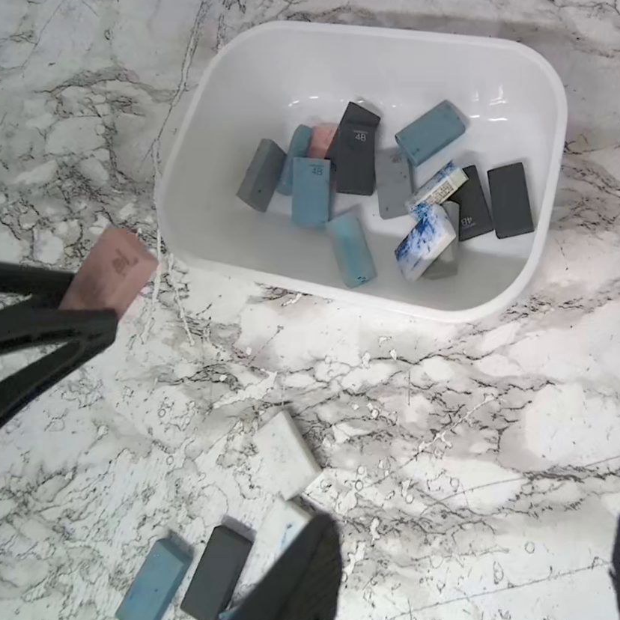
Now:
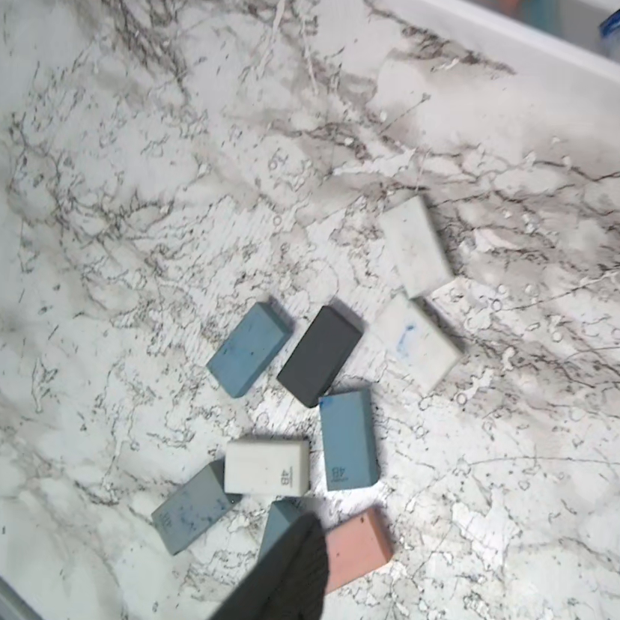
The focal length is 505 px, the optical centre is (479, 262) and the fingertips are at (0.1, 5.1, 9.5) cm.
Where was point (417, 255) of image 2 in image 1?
[286, 461]
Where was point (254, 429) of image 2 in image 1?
out of view
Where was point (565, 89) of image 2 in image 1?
[380, 305]
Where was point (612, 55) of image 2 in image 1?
[406, 272]
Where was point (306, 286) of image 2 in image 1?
[200, 512]
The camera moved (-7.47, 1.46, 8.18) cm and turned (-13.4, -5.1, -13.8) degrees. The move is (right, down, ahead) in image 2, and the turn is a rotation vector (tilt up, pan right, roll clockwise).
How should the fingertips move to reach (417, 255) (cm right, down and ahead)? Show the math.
Same point in image 1: (286, 461)
Lens distortion: small
Without the rotation = (286, 461) rotated by (13.4, 5.1, 13.8) degrees = (319, 290)
Disparity in x = 319 - 417 = -98 px
Pixels from centre = 319 - 479 = -160 px
Depth = (focal length · move right - pixels from centre · move ahead) / disparity = (505 · (-7.47) - (-160) · 8.18) / (-98) = (-3772.35 - (-1308.8)) / (-98) = -2463.55 / (-98) = 25.1 cm
Right of the camera = (x - centre x) · depth / focal length = (417 - 479) · 25.1 / 505 = -3.1 cm
Down from the camera = (y - centre y) · depth / focal length = (255 - 262) · 25.1 / 505 = -0.3 cm
Offset = (right, down, depth) - fingertips = (-3.1, -0.3, 25.1) - (0.1, 5.1, 9.5) = (-3.2, -5.4, 15.6) cm
Would the fingertips close on that exact spot? no
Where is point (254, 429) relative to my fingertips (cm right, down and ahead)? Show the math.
Same point in image 1: out of view, so can't triangulate
Depth ≈ 28.0 cm
Right of the camera ≈ -12.5 cm
Down from the camera ≈ 8.6 cm
Offset = (right, down, depth) - fingertips = (-12.5, 8.6, 28.0) - (0.1, 5.1, 9.5) = (-12.6, 3.5, 18.5) cm
Would the fingertips close on that exact spot? no
